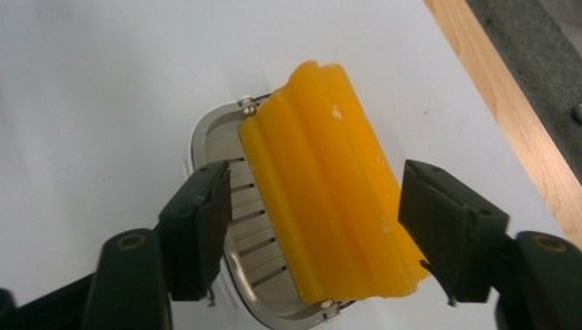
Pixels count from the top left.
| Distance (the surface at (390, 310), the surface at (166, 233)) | 18 cm. |
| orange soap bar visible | Yes. |
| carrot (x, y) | Not in frame. |
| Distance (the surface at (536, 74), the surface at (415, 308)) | 124 cm. |
